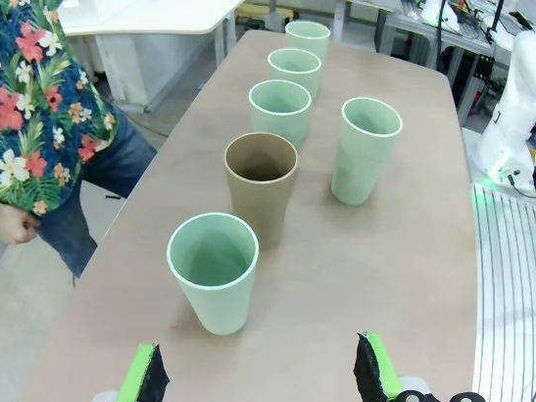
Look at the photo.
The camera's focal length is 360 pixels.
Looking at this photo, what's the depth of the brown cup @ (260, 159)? 46.3 cm
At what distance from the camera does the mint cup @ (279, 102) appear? 52.5 cm
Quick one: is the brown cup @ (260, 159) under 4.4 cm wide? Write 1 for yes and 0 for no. 0
